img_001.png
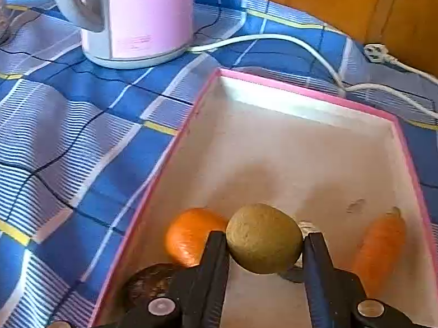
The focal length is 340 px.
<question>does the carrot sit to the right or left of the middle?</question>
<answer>right</answer>
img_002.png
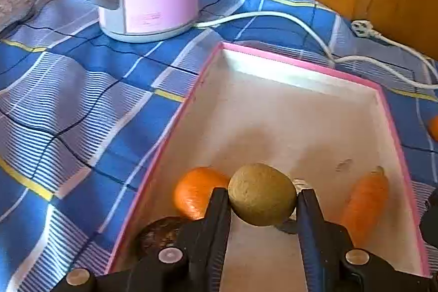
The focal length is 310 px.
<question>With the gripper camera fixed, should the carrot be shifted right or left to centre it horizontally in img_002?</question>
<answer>left</answer>
